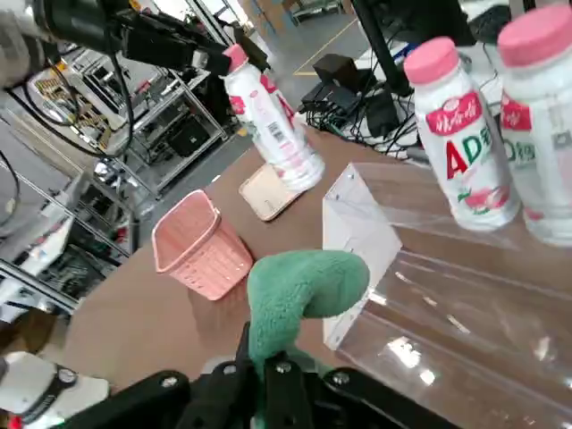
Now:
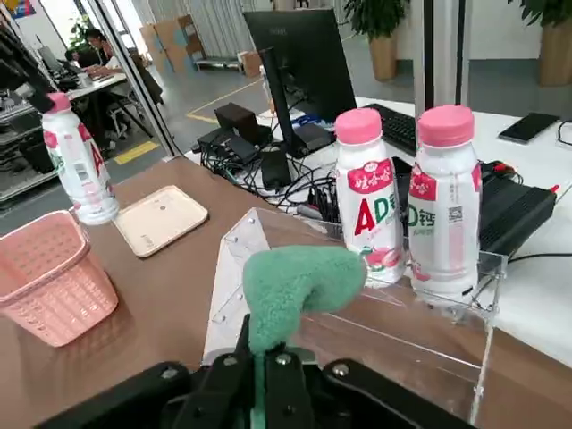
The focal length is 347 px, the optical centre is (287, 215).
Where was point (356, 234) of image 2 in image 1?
[448, 179]
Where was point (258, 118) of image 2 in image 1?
[358, 62]
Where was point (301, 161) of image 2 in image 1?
[409, 98]
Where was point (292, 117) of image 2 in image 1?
[394, 51]
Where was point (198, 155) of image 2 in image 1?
[304, 116]
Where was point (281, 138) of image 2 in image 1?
[384, 78]
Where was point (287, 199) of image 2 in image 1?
[396, 144]
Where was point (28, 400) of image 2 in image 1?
[202, 340]
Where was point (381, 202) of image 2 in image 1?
[470, 140]
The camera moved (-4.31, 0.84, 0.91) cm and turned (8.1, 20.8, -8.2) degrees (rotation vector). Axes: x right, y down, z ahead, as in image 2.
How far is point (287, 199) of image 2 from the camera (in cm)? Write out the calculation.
Match in image 1: (396, 144)
Lens distortion: small
With the camera's turn undone = (396, 144) rotated by (-8.1, -20.8, 8.2) degrees = (271, 203)
Parallax in x = 271 - 287 = -16 px
Pixels from centre = 271 - 287 = -16 px
Depth = (focal length * move right - pixels from centre * move ahead) / parallax = (347 * (-4.31) - (-16) * 0.91) / (-16) = (-1495.57 - (-14.56)) / (-16) = -1481.01 / (-16) = 92.6 cm
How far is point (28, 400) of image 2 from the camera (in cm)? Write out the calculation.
Match in image 1: (202, 340)
Lens distortion: small
With the camera's turn undone = (202, 340) rotated by (-8.1, -20.8, 8.2) degrees = (8, 403)
Parallax in x = 8 - 28 = -20 px
Pixels from centre = 8 - 287 = -279 px
Depth = (focal length * move right - pixels from centre * move ahead) / parallax = (347 * (-4.31) - (-279) * 0.91) / (-20) = (-1495.57 - (-253.89)) / (-20) = -1241.68 / (-20) = 62.1 cm
